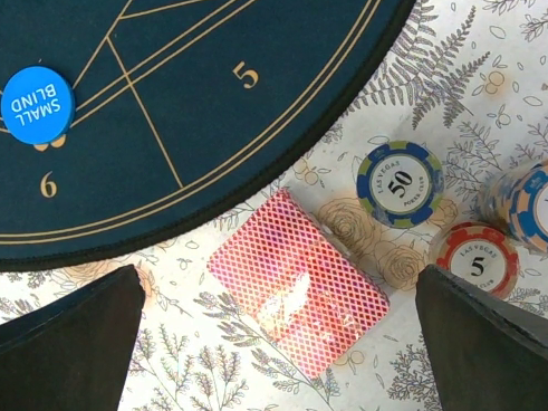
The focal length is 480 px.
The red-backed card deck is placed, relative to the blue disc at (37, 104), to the right in this shot.
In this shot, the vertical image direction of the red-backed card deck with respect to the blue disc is down.
